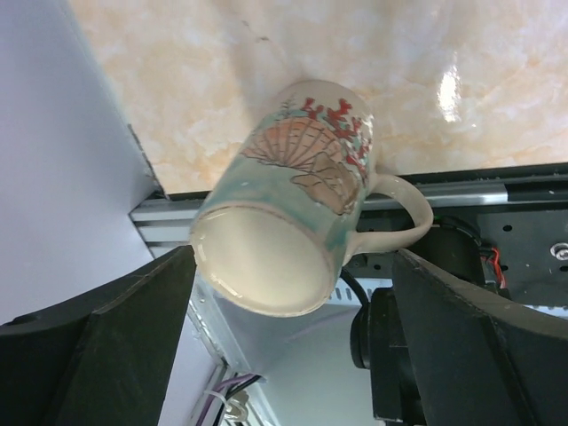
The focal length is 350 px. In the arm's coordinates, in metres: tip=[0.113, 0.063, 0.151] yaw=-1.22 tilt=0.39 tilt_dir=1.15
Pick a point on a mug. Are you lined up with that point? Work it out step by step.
Mug: at (272, 234)
Going straight down, the gripper lands at: (295, 246)
Offset right in the image ≈ -0.011 m
Offset up in the image ≈ 0.005 m
Image right, in the arm's axes = (cos(yaw), sin(yaw)) = (cos(-1.22), sin(-1.22)) = (0.344, -0.939)
Image up, in the arm's axes = (-sin(yaw), cos(yaw)) = (0.939, 0.344)
Move = offset right × image right + offset up × image up = -0.011 × (0.344, -0.939) + 0.005 × (0.939, 0.344) = (0.001, 0.012) m
Goal = tip + move = (0.113, 0.063) + (0.001, 0.012) = (0.114, 0.075) m
Length of the move = √(0.001² + 0.012²) = 0.012 m
Lined up (within 0.02 m)? 0.012 < 0.02, so yes
